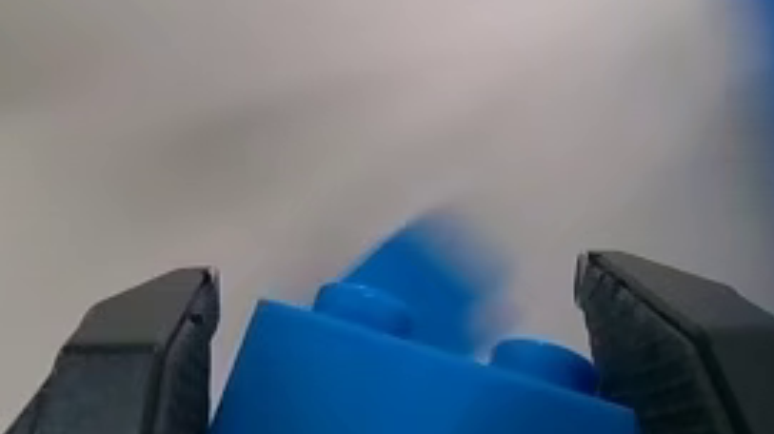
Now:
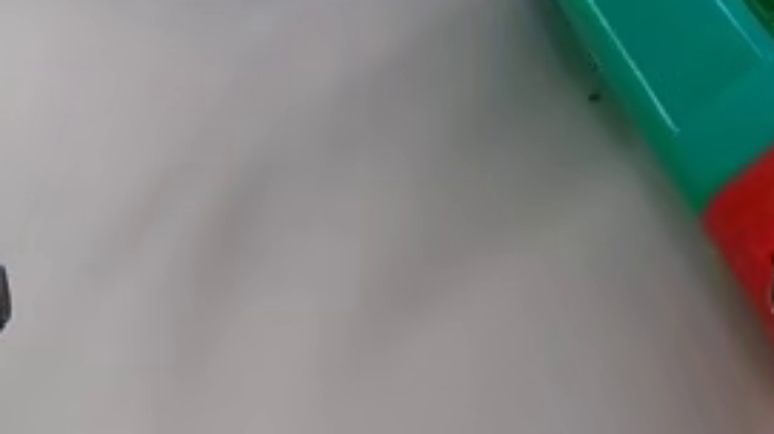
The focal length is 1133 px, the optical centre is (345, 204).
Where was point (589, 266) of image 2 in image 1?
out of view
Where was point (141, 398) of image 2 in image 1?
out of view
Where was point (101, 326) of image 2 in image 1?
out of view
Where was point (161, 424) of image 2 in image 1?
out of view
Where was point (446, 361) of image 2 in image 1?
out of view
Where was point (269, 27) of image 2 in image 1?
out of view
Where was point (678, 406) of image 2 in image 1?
out of view
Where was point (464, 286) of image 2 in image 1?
out of view
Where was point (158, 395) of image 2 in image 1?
out of view
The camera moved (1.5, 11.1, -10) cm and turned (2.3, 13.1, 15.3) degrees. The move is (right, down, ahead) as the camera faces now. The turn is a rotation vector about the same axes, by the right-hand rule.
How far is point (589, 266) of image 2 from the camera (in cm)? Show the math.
Match in image 1: out of view, so can't triangulate
Estimated depth ≈ 23.3 cm
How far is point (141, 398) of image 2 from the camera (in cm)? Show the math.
Match in image 1: out of view, so can't triangulate
Estimated depth ≈ 21.2 cm
